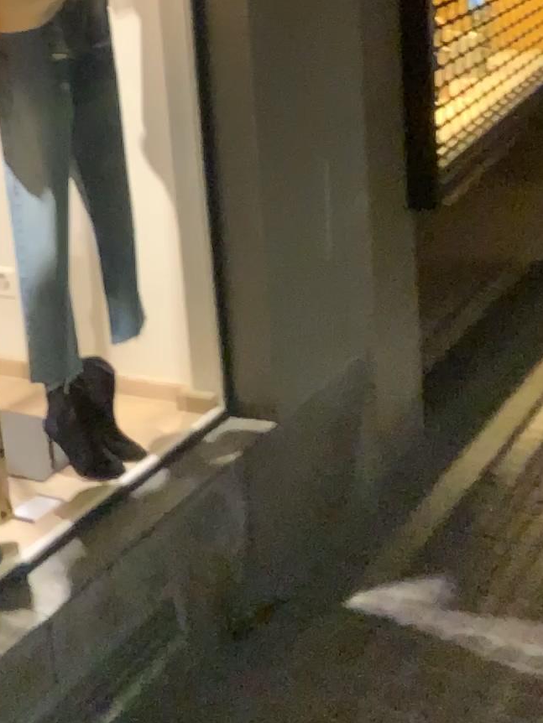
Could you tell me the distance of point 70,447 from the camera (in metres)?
3.11

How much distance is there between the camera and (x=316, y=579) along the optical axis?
139 inches

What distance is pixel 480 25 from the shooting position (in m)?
4.63

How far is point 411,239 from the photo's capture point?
14.0 ft

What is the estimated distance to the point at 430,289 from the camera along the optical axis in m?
4.80

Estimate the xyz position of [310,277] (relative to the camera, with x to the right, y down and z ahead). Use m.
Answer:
(0.10, -0.22, 3.46)

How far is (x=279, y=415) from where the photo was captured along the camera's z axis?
3446 millimetres

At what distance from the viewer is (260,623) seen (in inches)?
130

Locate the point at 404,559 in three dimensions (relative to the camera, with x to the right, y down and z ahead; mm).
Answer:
(347, 515, 3644)

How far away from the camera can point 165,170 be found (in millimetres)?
3310

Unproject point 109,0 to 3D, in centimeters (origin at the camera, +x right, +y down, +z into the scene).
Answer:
(-38, -85, 312)

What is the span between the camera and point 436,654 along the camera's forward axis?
10.4 feet

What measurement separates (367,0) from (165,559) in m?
1.65
